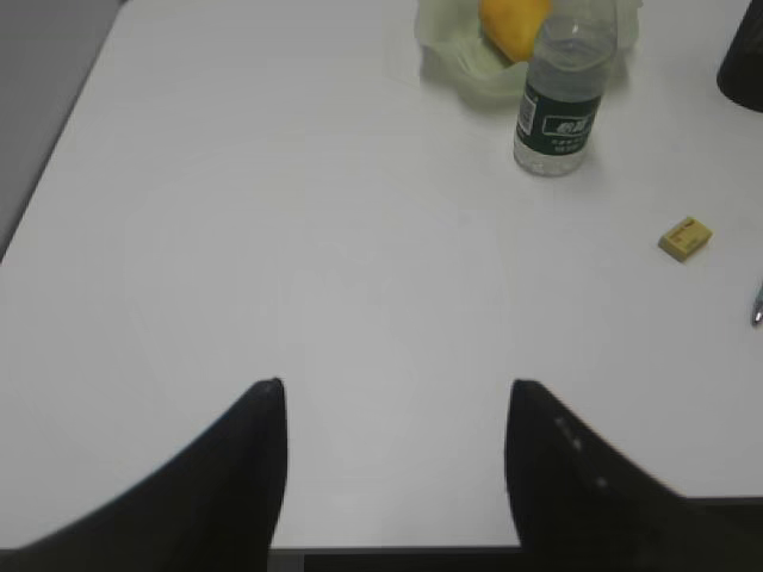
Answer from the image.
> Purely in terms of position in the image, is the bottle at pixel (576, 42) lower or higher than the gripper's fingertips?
higher
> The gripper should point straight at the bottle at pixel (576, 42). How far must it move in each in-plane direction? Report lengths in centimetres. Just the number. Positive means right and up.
(12.8, 7.4)
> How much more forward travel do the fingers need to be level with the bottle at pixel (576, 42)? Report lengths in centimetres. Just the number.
33.2
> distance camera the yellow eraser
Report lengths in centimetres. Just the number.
43.6
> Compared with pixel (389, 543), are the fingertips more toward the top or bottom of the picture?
top
